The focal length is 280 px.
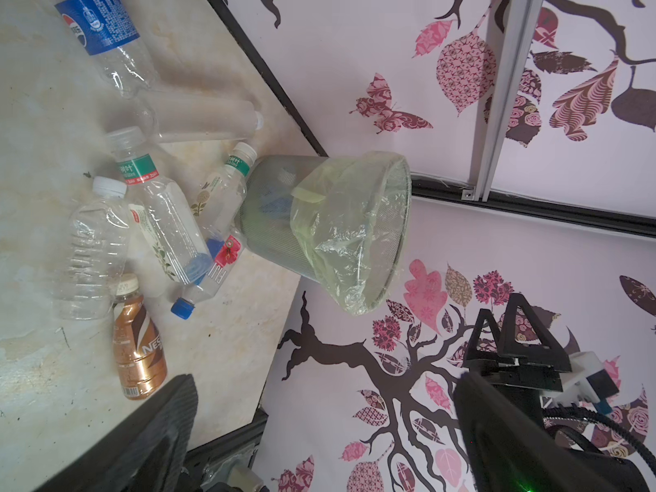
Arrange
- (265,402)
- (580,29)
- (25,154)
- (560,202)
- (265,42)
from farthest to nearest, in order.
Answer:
(265,402) > (560,202) > (265,42) > (580,29) > (25,154)

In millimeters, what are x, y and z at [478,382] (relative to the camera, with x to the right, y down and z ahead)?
(46, 39, 87)

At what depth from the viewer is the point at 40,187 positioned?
290 millimetres

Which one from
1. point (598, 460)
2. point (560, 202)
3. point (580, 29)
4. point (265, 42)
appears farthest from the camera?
point (560, 202)

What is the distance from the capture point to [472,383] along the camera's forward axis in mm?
89

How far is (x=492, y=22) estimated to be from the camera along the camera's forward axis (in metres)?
0.35

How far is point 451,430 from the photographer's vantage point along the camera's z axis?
0.66 m

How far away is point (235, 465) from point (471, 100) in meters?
0.96

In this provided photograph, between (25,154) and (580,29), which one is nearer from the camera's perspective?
(25,154)

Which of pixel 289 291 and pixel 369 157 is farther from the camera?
pixel 289 291

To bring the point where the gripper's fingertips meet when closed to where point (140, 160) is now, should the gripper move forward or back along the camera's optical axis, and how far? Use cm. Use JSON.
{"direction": "forward", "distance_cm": 23.3}

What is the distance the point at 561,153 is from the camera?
20.47 inches

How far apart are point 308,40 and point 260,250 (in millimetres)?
374

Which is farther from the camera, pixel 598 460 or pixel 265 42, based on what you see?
pixel 265 42

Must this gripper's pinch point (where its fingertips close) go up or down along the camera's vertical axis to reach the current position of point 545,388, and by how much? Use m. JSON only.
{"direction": "down", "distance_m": 0.099}

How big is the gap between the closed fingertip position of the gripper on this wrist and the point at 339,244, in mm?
293

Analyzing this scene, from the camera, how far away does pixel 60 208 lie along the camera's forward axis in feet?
1.01

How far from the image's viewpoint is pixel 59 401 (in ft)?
1.17

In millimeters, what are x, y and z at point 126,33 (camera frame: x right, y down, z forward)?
(-210, -206, 272)

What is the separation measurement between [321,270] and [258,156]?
0.920ft

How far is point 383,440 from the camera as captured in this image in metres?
0.71

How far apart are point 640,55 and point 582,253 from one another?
450 mm

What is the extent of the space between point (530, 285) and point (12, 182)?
90.9 centimetres

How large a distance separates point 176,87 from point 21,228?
245 mm

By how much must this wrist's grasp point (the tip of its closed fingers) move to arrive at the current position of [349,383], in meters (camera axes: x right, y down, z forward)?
(0.060, 0.305, 0.675)

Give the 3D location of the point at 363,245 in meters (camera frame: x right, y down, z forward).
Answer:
(0.050, -0.001, 0.387)

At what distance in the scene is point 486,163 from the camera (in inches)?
22.37
